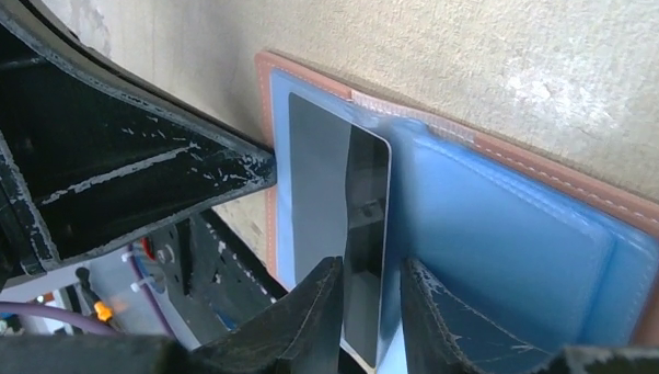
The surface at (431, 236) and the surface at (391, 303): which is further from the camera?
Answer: Probably the surface at (391, 303).
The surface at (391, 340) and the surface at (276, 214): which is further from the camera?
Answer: Probably the surface at (276, 214).
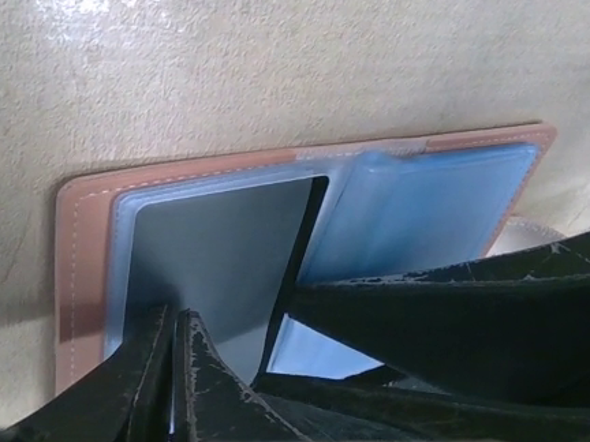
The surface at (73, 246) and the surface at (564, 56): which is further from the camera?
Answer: Probably the surface at (564, 56).
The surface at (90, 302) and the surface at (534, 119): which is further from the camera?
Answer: Probably the surface at (534, 119).
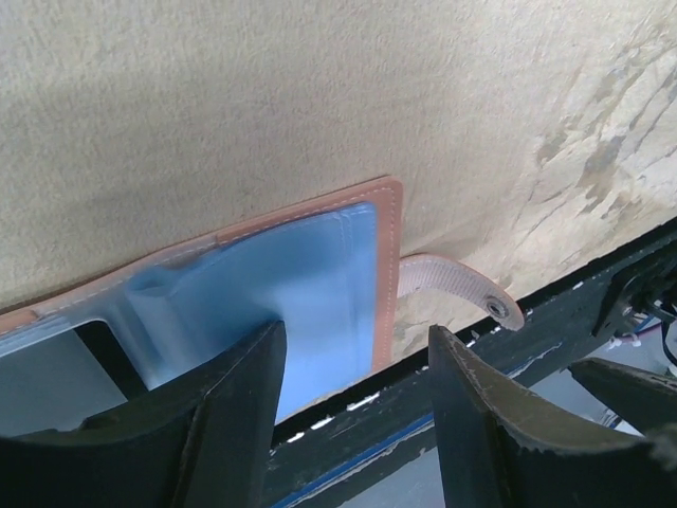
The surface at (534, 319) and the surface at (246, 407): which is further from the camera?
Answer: Probably the surface at (534, 319).
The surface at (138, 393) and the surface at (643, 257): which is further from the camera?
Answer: Probably the surface at (643, 257).
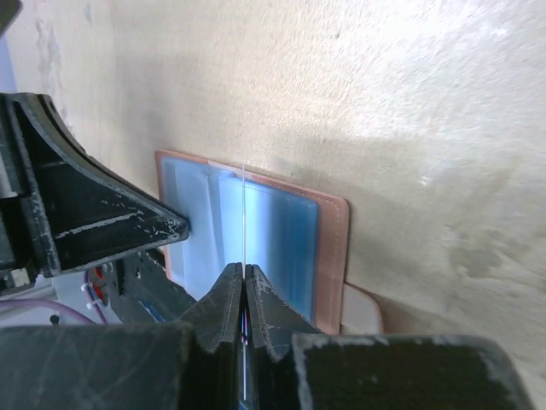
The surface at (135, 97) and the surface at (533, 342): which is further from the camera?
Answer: Probably the surface at (135, 97).
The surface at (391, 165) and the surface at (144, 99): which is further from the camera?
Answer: Probably the surface at (144, 99).
